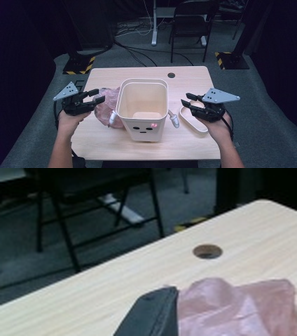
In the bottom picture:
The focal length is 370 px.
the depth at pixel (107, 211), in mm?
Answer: Looks like 2255 mm.
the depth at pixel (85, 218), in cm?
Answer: Depth: 219.0 cm.
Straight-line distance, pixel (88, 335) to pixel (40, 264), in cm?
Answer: Around 142.5 cm, point to point.
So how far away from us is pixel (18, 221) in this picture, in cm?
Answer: I'd say 224.1 cm.
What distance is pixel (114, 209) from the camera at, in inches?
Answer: Estimated at 86.8 in.
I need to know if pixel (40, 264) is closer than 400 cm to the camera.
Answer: yep
